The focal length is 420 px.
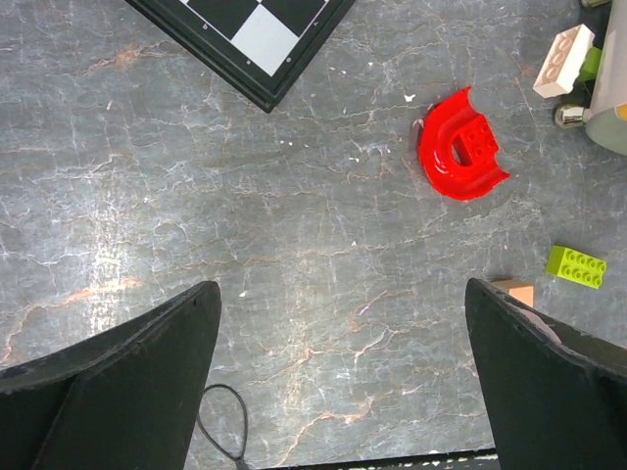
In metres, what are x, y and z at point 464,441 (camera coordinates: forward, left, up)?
(0.441, -0.163, -0.222)

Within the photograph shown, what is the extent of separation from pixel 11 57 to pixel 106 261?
0.152m

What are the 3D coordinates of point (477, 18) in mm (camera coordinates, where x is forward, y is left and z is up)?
(387, -155, 205)

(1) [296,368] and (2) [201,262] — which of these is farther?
(1) [296,368]

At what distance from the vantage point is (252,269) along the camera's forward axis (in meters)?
0.361

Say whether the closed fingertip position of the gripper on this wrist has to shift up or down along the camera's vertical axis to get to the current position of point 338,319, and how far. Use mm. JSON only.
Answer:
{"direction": "down", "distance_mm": 58}

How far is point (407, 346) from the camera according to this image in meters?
0.408

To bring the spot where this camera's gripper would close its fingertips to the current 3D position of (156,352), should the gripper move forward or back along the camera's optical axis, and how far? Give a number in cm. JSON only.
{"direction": "back", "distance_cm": 4.9}

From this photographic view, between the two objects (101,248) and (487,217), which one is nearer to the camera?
(101,248)

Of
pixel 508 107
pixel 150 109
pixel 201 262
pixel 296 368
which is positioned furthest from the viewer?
pixel 508 107

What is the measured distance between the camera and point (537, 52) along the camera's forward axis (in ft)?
1.341

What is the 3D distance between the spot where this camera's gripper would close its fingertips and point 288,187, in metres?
0.222

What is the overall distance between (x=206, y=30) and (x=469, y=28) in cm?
24.4

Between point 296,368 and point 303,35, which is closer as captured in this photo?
point 303,35

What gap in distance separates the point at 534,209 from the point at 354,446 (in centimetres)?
30.3

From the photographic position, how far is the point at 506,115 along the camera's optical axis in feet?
1.337

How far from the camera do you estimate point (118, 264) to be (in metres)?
0.334

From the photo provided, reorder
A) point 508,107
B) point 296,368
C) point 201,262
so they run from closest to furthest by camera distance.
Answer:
point 201,262
point 296,368
point 508,107

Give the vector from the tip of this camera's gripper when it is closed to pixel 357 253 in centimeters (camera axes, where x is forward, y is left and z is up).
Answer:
(23.4, -3.0, 0.3)

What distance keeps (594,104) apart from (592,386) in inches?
15.14

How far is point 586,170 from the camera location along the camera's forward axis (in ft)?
1.451

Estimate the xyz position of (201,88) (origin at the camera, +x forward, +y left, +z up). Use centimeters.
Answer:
(33.4, 8.6, 11.3)

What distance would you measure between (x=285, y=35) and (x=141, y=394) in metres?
0.280

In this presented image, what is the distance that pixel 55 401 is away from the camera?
0.220 feet

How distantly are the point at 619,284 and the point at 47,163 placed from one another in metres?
0.588

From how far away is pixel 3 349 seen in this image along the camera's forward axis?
12.65 inches

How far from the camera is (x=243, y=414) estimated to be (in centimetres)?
37.4
